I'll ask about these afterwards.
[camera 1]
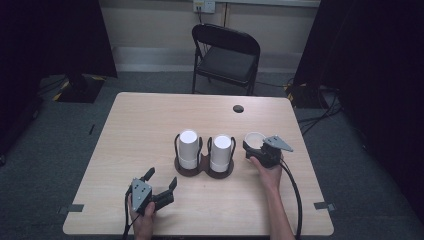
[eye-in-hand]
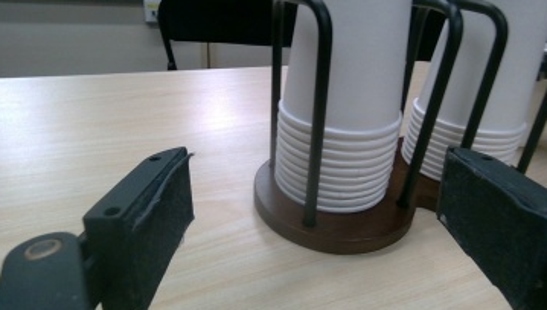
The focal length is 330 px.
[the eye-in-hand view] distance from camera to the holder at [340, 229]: 7.3 inches
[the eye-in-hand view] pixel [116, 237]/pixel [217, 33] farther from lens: Pixel [217, 33]
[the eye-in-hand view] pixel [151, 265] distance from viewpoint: 2.9 inches
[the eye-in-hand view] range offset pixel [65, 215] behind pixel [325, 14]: 2.6 inches
